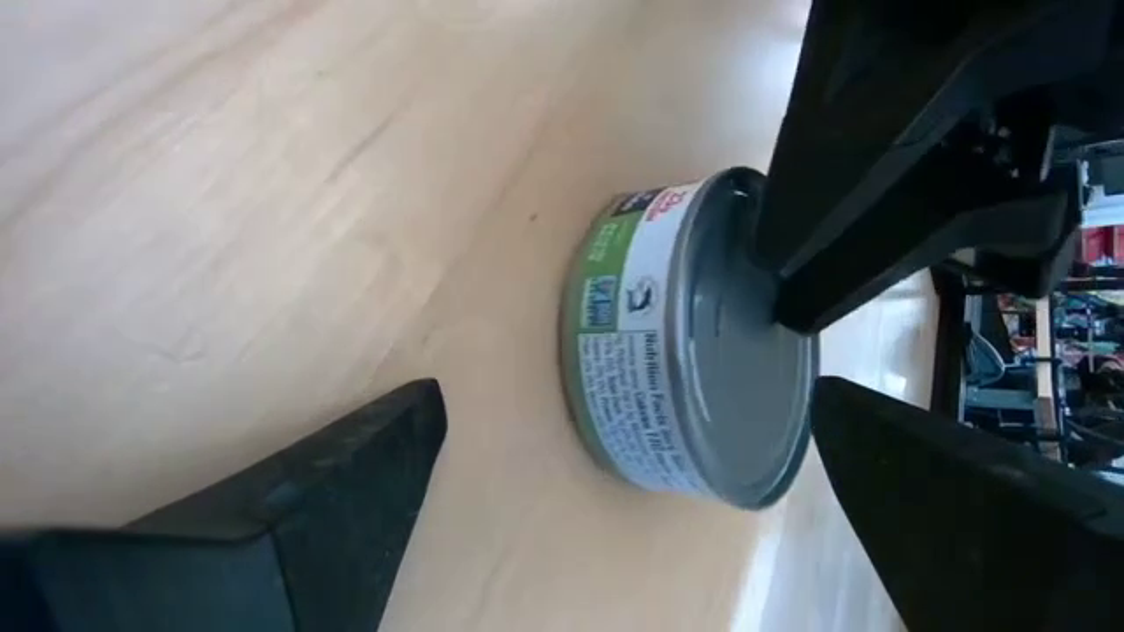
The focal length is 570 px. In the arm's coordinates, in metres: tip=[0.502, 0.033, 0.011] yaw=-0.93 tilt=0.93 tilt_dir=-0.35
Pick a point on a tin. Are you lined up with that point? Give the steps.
Tin: pixel (692, 343)
Where the gripper would land if it went straight down: (537, 409)
Error right in the image ≈ 0.016 m
Error up in the image ≈ 0.014 m
Image right, in the arm's axes = (cos(yaw), sin(yaw)) = (cos(-0.93), sin(-0.93)) = (0.598, -0.802)
Image up, in the arm's axes = (-sin(yaw), cos(yaw)) = (0.802, 0.598)
Move = error right × image right + error up × image up = 0.016 × (0.598, -0.802) + 0.014 × (0.802, 0.598) = (0.021, -0.004) m
Target = tip + move = (0.502, 0.033) + (0.021, -0.004) = (0.523, 0.029) m
Distance to move = √(0.021² + (-0.004)²) = 0.021 m
Lined up (within 0.02 m)? 0.021 ≥ 0.02, so no
